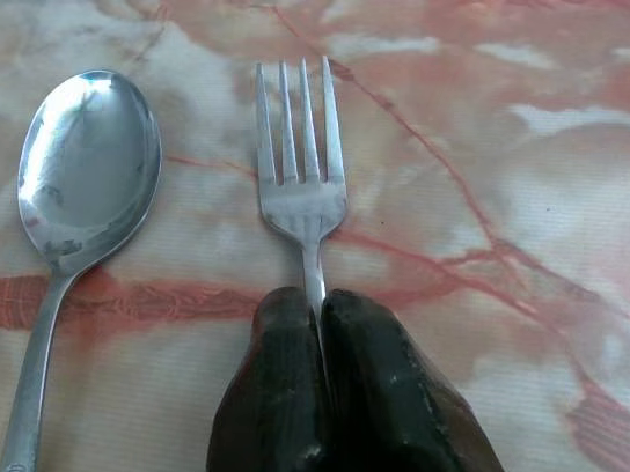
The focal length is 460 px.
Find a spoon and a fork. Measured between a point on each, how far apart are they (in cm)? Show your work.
Spoon: pixel (72, 220), depth ≈ 12.4 cm
Fork: pixel (303, 207), depth ≈ 12.6 cm
Gap in the image plane ≈ 6.2 cm
Depth gap = 12.6 − 12.4 = 0.2 cm
Straight-line distance = √(gap in the image plane² + depth gap²) = √(6.2² + 0.2²) = 6.2 cm
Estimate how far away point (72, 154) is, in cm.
12.8
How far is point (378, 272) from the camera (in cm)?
11.5
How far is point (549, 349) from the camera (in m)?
0.102
